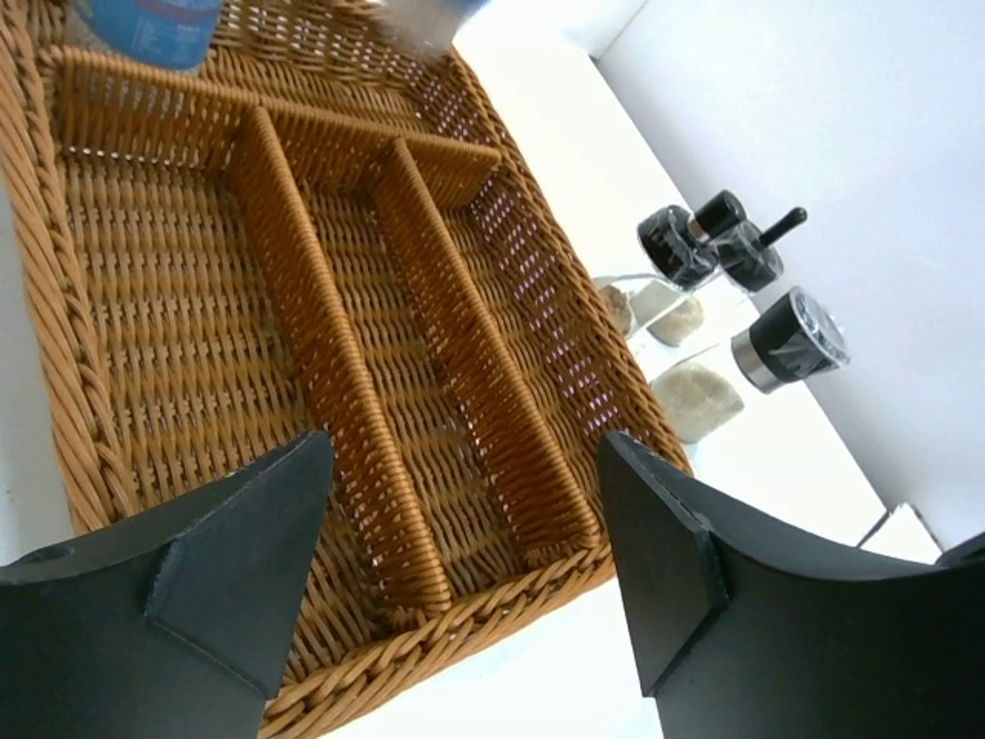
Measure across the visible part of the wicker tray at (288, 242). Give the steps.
Actual size ≈ 27.7 cm
Edges: (150, 70), (469, 654)
Size in pixels = √((469 − 150)² + (654 − 70)²) = 665 px
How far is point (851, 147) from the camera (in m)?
0.68
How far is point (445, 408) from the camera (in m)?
0.33
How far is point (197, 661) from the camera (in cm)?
8.2
